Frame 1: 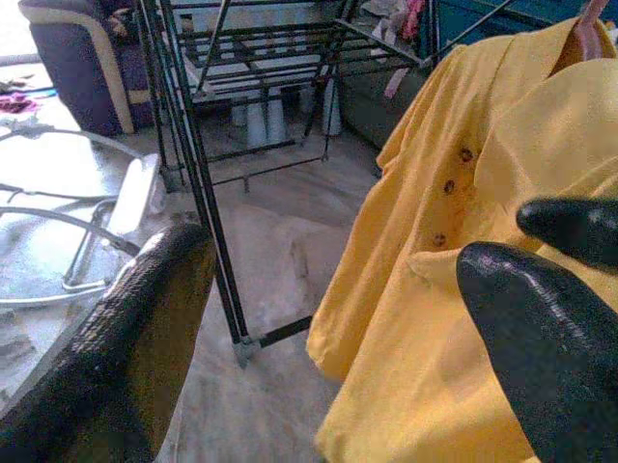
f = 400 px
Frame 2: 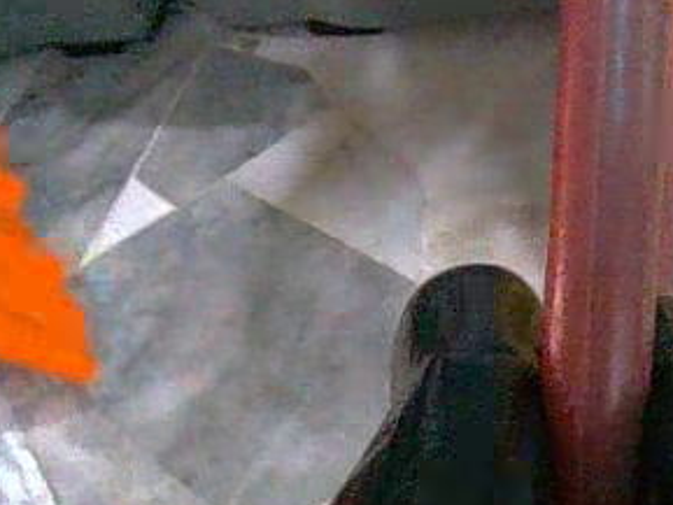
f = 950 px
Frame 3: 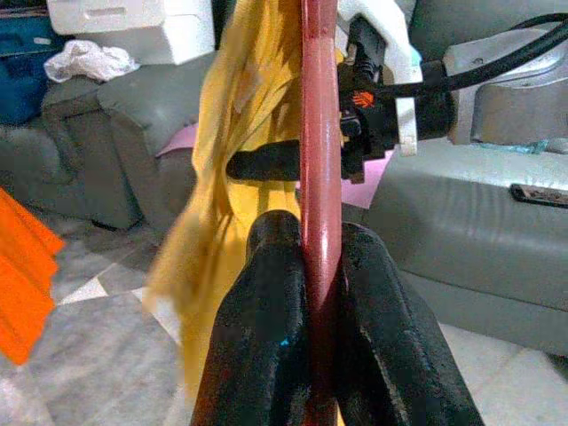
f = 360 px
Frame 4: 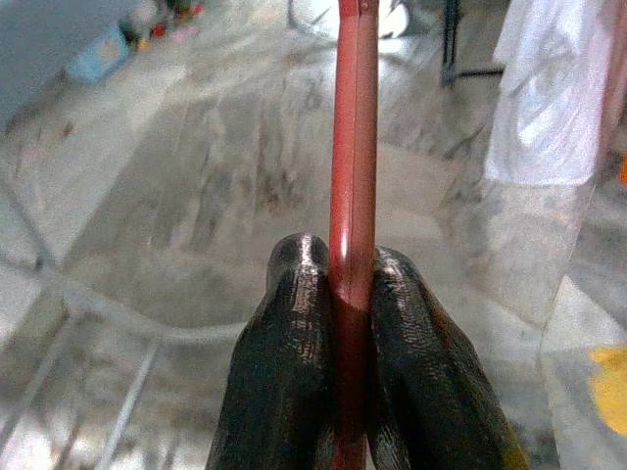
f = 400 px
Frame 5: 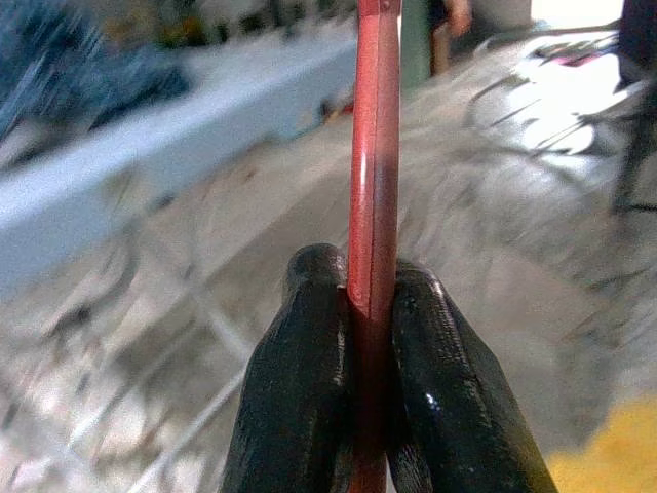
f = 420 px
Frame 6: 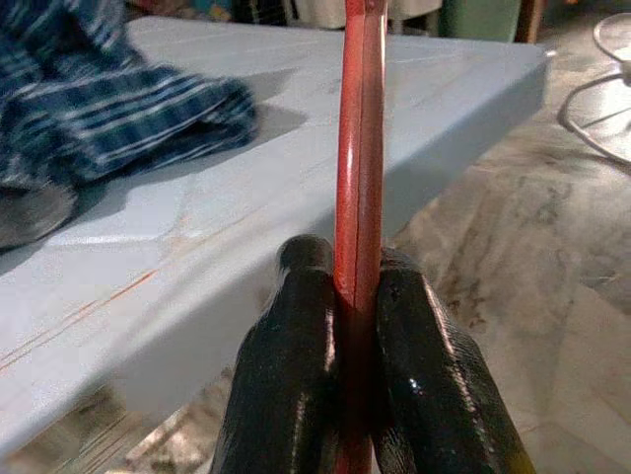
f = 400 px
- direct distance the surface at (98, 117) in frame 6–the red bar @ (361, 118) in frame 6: 19.0 centimetres
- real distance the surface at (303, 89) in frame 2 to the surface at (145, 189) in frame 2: 23.1 centimetres
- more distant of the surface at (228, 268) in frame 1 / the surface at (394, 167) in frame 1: the surface at (228, 268) in frame 1
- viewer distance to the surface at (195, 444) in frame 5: 91.4 centimetres
